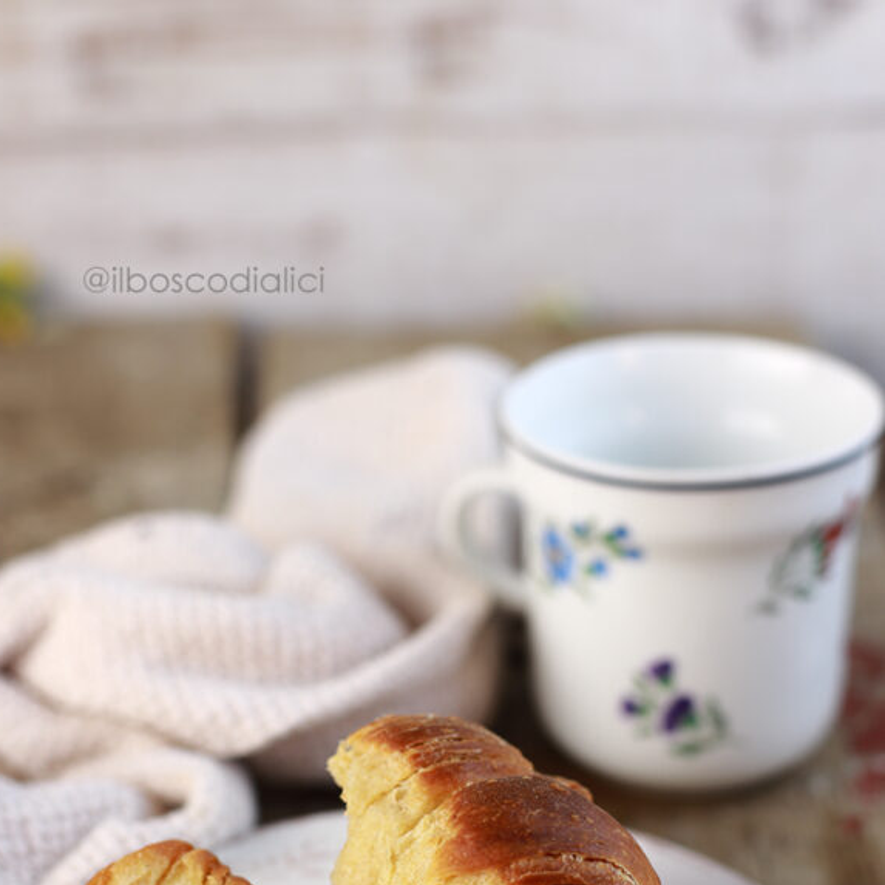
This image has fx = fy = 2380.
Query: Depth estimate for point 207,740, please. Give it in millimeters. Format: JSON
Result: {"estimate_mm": 559}
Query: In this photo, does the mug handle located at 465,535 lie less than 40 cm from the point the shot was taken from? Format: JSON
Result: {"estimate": false}
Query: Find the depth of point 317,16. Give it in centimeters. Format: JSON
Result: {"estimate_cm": 85.7}
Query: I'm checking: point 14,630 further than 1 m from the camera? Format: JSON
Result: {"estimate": false}
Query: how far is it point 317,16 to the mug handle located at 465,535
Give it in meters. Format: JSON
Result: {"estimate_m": 0.329}
